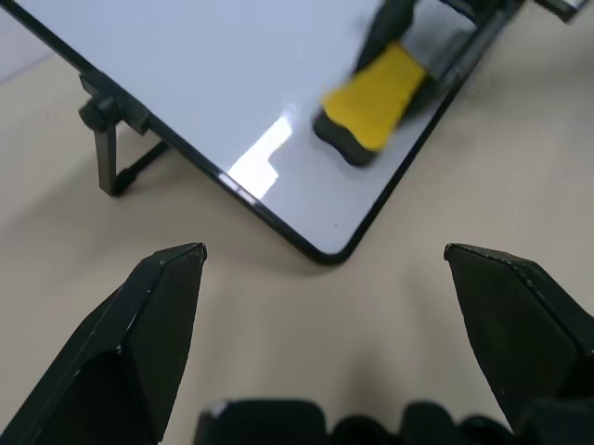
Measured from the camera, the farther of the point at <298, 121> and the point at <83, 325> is the point at <298, 121>.
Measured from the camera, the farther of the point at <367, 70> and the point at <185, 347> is the point at <367, 70>.
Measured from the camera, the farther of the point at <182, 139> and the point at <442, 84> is the point at <442, 84>.
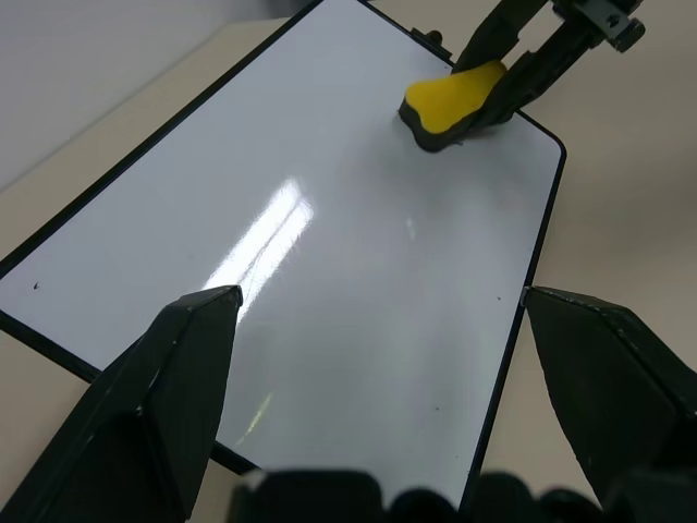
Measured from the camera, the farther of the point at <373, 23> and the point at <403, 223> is the point at <373, 23>.
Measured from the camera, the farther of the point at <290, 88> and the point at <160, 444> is the point at <290, 88>.
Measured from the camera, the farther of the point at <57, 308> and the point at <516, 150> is the point at <516, 150>.
